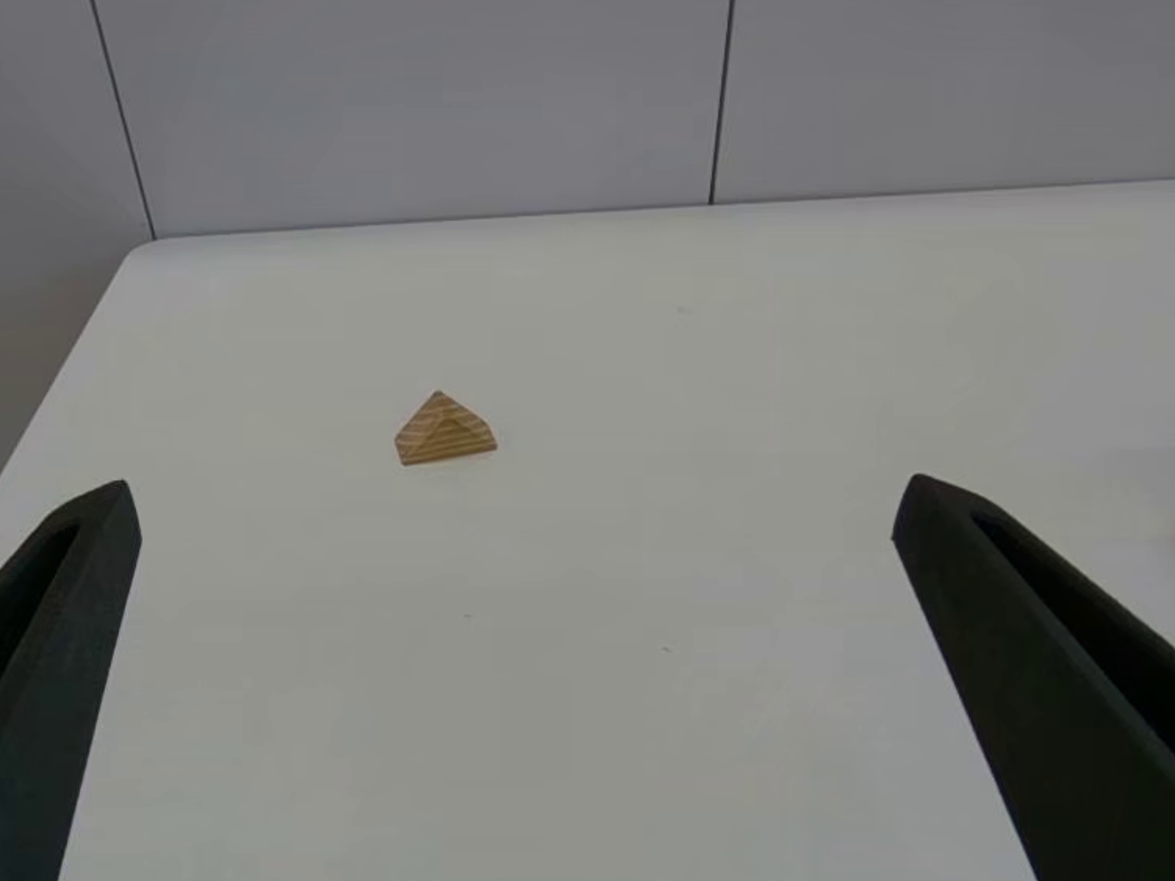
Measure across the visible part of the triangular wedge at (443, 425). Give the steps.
Actual size ≈ 4.3 cm
Opposite edges: (397, 434), (482, 418)
Size in pixels = √((482 − 397)² + (434 − 418)²) = 86 px
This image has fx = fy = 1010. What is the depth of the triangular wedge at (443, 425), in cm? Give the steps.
Depth = focal length × actual size / size in pixels = 1010 × 4.3 / 86 = 50.5 cm
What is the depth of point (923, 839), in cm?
32.9
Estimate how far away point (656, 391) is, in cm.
53.7
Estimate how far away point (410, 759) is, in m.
0.364
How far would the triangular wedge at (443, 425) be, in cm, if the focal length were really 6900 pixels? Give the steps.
Depth = focal length × actual size / size in pixels = 6900 × 4.3 / 86 = 345.0 cm
